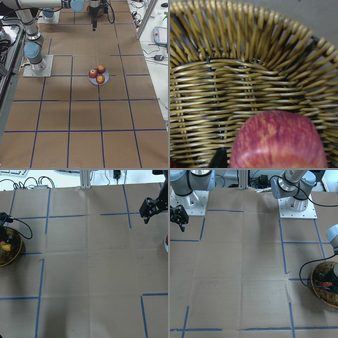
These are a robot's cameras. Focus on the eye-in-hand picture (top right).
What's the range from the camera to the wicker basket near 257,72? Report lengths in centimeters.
15.9 cm

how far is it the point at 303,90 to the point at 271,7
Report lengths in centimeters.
6.9 cm

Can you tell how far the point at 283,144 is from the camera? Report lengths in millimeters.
110 mm

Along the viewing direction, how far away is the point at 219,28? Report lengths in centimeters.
13.4 cm

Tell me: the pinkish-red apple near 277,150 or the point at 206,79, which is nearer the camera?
the pinkish-red apple near 277,150

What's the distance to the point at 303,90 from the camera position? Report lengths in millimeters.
155 mm

